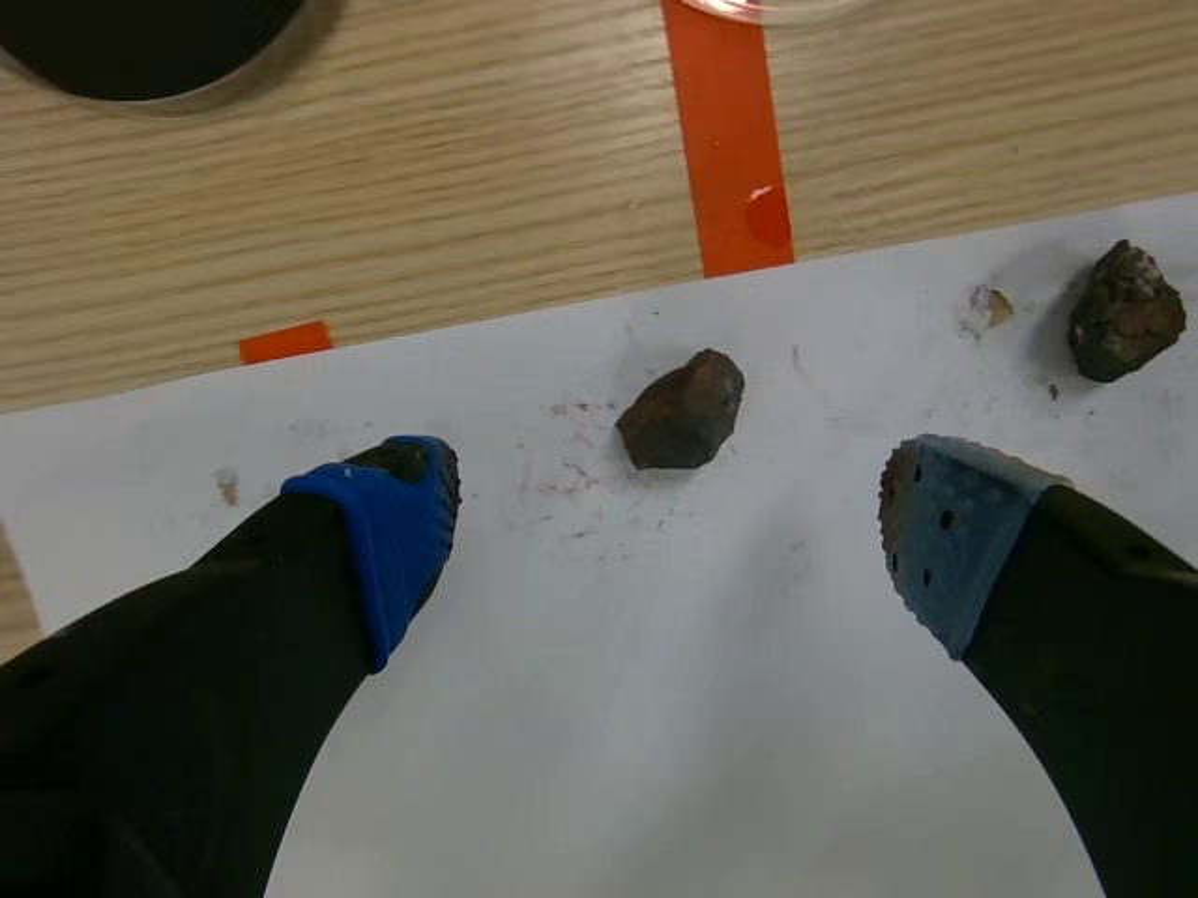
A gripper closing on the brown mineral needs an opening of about 20 mm.
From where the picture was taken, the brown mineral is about 145 mm away.
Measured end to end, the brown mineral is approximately 29 mm.
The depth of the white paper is 176 mm.
